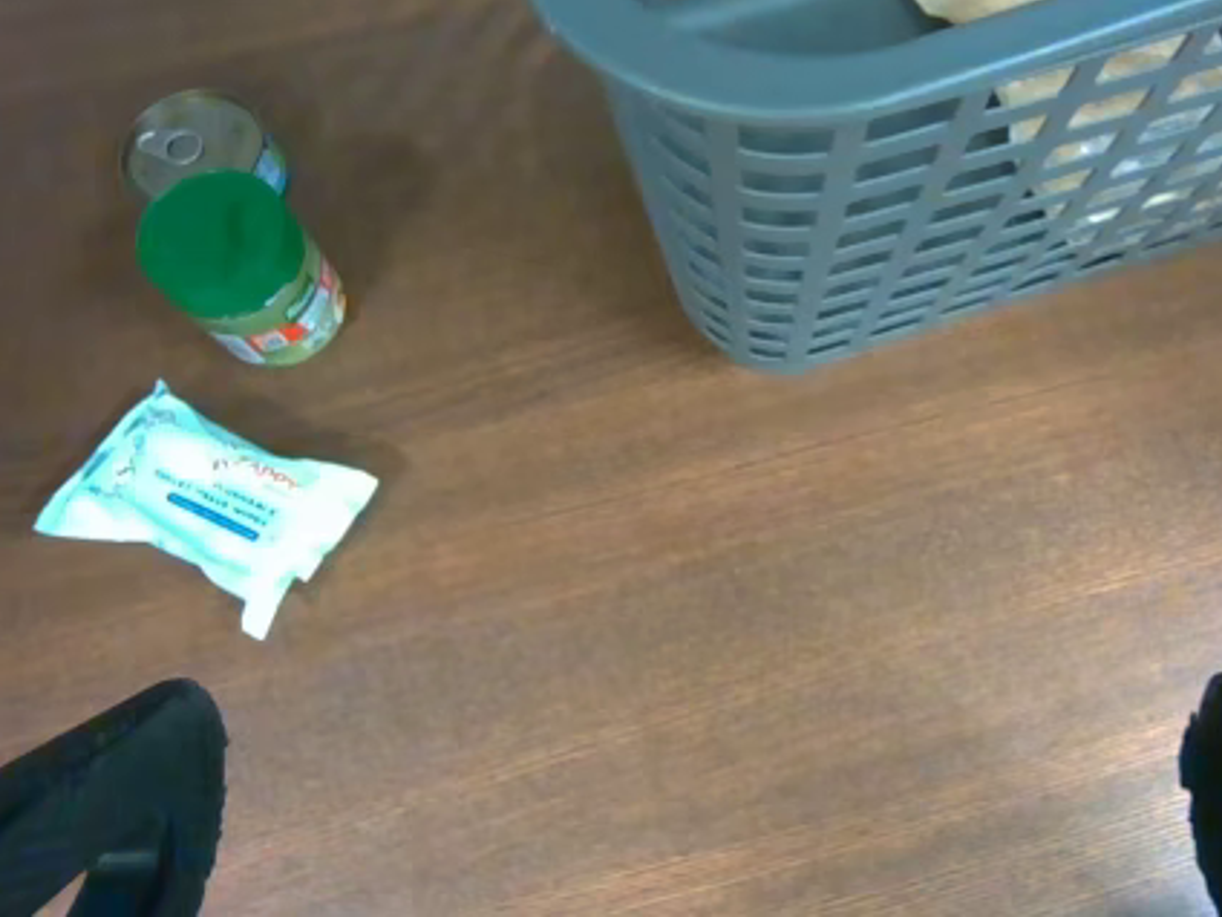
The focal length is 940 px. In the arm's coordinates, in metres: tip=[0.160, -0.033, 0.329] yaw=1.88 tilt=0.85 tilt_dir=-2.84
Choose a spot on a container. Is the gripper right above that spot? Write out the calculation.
Container: at (232, 258)
Where the gripper would land: (722, 776)
Gap right in the image ≈ -0.223 m
Gap up in the image ≈ 0.210 m
Image right, in the arm's axes = (cos(yaw), sin(yaw)) = (cos(1.88), sin(1.88)) = (-0.304, 0.953)
Image up, in the arm's axes = (-sin(yaw), cos(yaw)) = (-0.953, -0.304)
Move = gap right × image right + gap up × image up = -0.223 × (-0.304, 0.953) + 0.210 × (-0.953, -0.304) = (-0.132, -0.276) m
Goal = tip + move = (0.160, -0.033) + (-0.132, -0.276) = (0.028, -0.309) m
Distance to move = √((-0.132)² + (-0.276)²) = 0.306 m
Lined up (within 0.02 m)? 0.306 ≥ 0.02, so no
